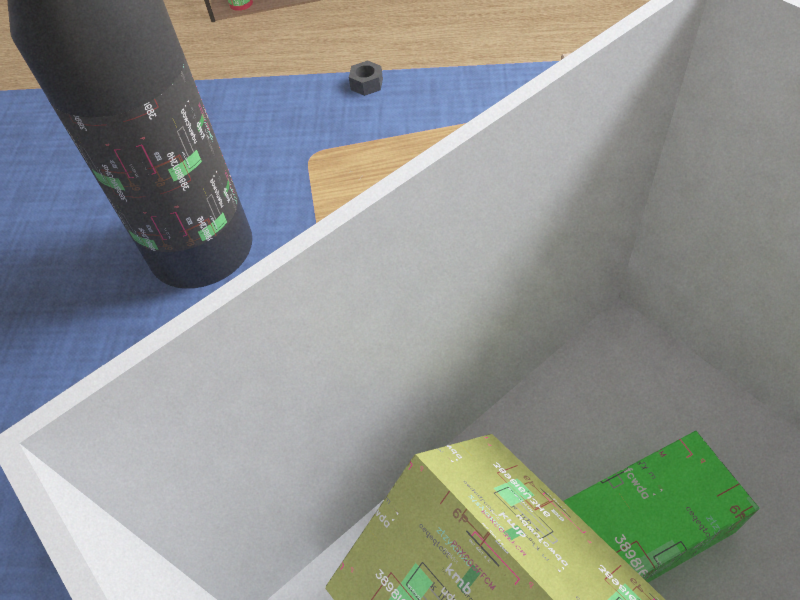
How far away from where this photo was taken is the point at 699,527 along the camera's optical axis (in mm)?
326

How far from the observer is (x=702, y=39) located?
0.294 m

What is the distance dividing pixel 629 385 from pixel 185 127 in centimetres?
29.4

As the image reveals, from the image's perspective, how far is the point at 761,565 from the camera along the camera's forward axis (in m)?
0.350

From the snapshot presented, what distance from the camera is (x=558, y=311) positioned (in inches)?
15.31

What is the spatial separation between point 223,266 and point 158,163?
0.333 feet

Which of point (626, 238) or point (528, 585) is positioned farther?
point (626, 238)

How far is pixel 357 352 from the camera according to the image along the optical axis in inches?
10.47

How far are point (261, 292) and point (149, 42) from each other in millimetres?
209

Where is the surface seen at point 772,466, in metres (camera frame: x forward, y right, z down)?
(0.378, 0.200, 0.089)

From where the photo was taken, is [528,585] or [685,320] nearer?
[528,585]

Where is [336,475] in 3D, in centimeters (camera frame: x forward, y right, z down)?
(32.3, -2.9, 8.0)

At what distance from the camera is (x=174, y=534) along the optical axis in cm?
25.7

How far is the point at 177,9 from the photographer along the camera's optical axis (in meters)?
2.099

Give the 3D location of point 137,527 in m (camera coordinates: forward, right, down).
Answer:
(0.238, -0.089, 0.077)

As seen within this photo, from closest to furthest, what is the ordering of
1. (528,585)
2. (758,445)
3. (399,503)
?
(528,585) → (399,503) → (758,445)

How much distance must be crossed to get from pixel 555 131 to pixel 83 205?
1.343ft

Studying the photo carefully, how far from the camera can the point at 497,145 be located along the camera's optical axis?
0.243m

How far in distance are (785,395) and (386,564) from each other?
0.238 metres

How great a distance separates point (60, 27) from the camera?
0.327 m

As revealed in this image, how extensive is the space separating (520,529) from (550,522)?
2.3cm

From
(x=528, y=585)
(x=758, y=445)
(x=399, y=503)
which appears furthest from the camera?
(x=758, y=445)

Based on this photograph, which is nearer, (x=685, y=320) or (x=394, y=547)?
(x=394, y=547)
